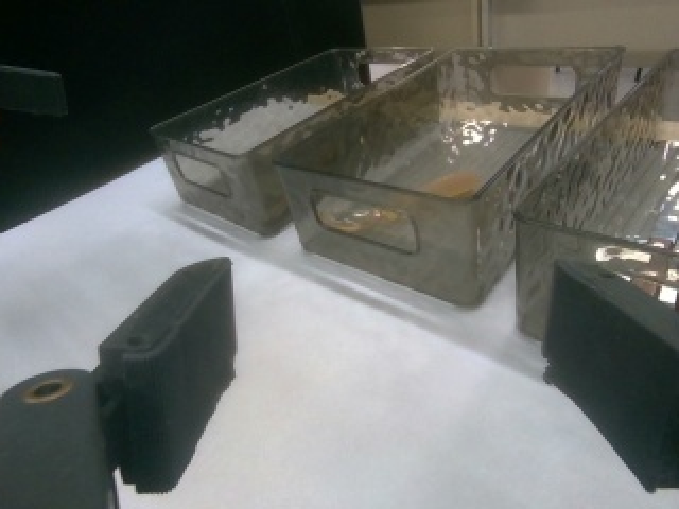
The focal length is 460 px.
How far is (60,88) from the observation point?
0.283 metres

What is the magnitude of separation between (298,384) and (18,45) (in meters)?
0.633

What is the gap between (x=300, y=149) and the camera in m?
0.334

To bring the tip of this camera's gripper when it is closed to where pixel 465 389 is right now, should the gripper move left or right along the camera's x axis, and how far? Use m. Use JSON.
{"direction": "right", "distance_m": 0.052}

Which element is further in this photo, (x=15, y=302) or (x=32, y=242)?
(x=32, y=242)

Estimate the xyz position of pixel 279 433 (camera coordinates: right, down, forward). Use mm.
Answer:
(-30, 90, 231)

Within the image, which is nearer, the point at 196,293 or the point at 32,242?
the point at 196,293

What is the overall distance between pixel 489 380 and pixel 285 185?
0.183m

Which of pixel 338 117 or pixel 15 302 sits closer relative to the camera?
pixel 338 117

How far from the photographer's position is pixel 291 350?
27.5 centimetres

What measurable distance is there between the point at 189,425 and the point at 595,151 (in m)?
0.276

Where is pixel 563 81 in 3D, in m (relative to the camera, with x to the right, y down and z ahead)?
(0.200, -0.155, 0.407)

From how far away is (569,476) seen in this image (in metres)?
0.185

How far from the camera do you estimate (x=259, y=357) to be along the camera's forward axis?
0.907 feet

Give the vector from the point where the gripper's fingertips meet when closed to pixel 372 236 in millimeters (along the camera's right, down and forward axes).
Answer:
(11, -21, 198)

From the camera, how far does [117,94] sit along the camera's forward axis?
71.0 centimetres

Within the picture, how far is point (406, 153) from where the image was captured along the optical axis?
0.438 m

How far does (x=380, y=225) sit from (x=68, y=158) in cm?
57.6

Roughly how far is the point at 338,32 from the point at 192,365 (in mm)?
1076

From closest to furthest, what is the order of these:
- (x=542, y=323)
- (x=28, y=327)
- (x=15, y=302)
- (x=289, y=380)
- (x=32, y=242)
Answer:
(x=542, y=323)
(x=289, y=380)
(x=28, y=327)
(x=15, y=302)
(x=32, y=242)

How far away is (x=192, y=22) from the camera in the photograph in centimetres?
77.2

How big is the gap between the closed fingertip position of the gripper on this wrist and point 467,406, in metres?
0.137

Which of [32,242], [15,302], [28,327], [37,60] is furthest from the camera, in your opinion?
[37,60]

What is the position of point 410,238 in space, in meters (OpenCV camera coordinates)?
(0.046, -0.010, 0.296)

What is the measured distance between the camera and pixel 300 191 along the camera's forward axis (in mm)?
313

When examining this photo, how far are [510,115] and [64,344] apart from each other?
43.8cm

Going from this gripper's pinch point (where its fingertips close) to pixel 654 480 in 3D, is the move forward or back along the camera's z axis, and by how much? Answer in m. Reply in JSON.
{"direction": "back", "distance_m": 0.044}
